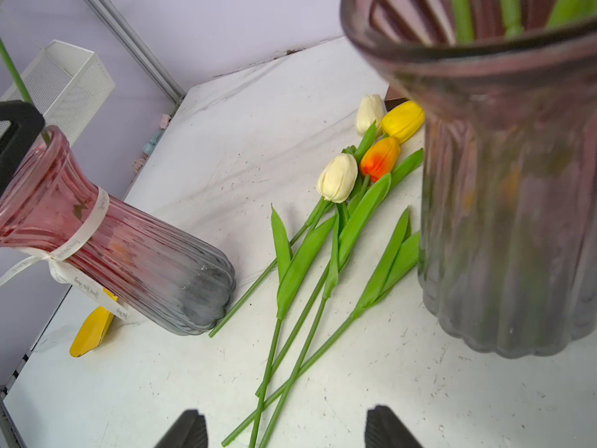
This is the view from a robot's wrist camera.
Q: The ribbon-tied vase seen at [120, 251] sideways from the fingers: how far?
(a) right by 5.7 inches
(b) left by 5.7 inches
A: b
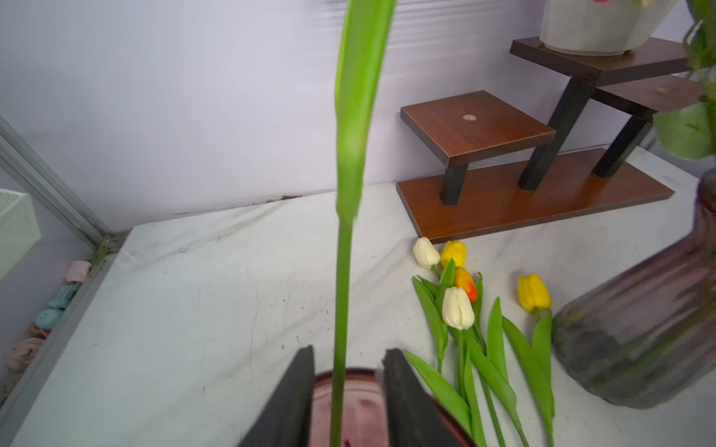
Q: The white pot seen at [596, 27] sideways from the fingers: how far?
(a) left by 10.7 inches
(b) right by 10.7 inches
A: b
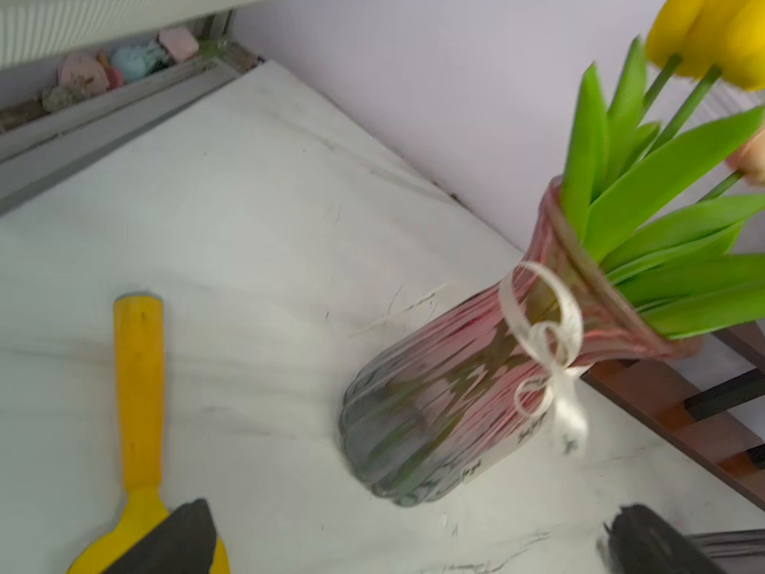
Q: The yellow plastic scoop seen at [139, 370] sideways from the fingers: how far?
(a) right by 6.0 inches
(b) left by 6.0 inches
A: b
